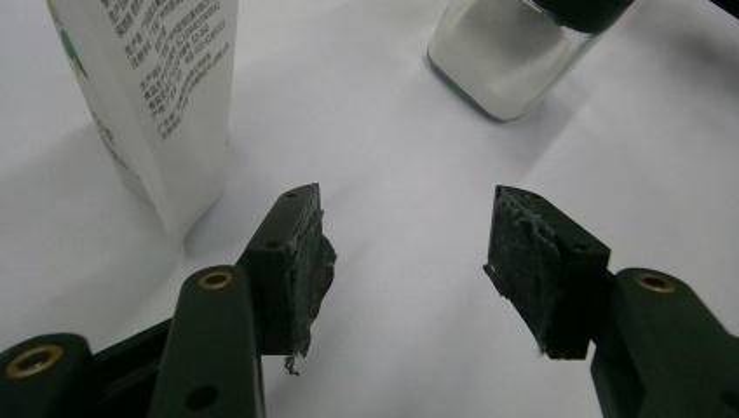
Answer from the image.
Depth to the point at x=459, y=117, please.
0.216 meters.

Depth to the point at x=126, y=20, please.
0.077 meters.

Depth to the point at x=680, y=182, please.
0.246 meters.

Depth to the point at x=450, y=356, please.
0.146 meters.

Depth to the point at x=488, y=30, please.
0.190 meters.

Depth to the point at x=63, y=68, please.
0.163 meters.

